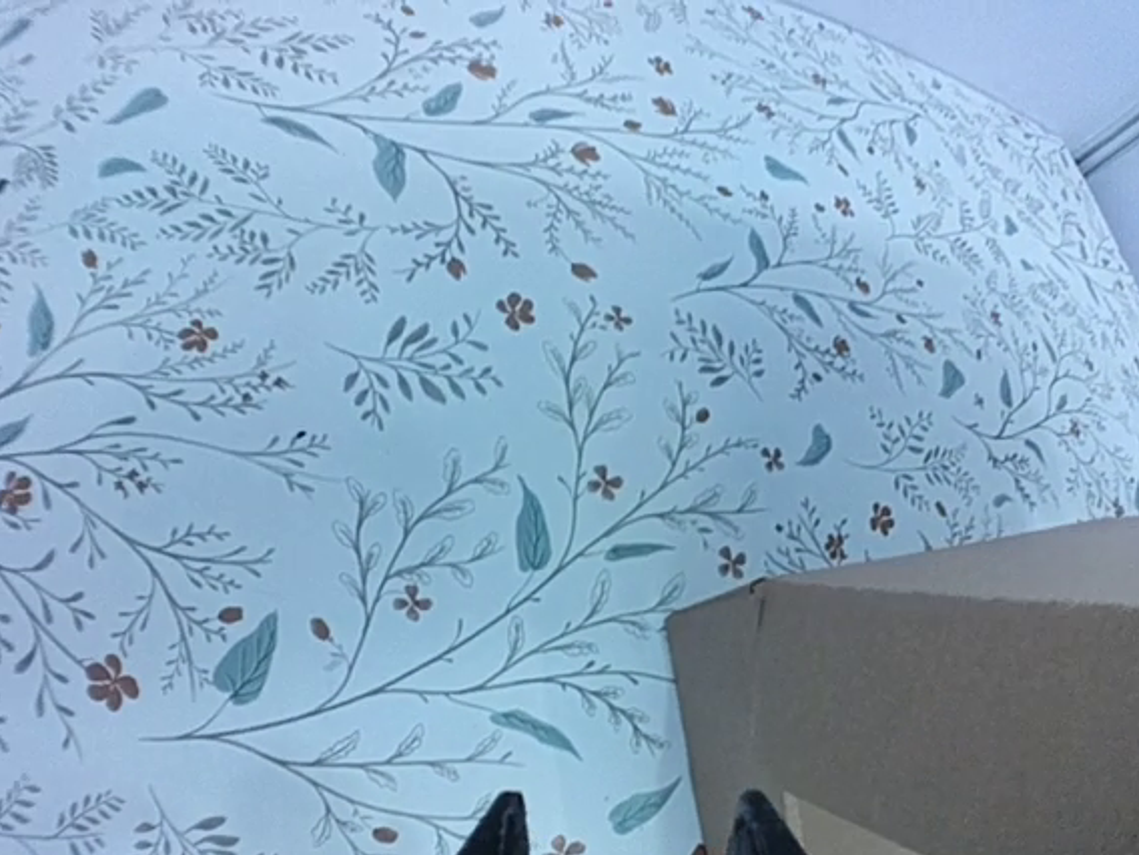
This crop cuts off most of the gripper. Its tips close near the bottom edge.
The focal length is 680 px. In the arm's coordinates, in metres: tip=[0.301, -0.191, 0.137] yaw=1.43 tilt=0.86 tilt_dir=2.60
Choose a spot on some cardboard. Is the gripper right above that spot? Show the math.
Cardboard: at (1043, 711)
Spot straight below the gripper: (463, 753)
Offset right in the picture ≈ 0.074 m
Offset up in the picture ≈ 0.013 m
Picture right, in the arm's axes = (cos(yaw), sin(yaw)) = (cos(1.43), sin(1.43)) = (0.140, 0.990)
Picture up, in the arm's axes = (-sin(yaw), cos(yaw)) = (-0.990, 0.140)
Move = offset right · picture right + offset up · picture up = 0.074 · (0.140, 0.990) + 0.013 · (-0.990, 0.140) = (-0.003, 0.075) m
Target = tip + move = (0.301, -0.191) + (-0.003, 0.075) = (0.298, -0.116) m
Distance to move = √((-0.003)² + 0.075²) = 0.075 m
Lined up (within 0.02 m)? 0.075 ≥ 0.02, so no
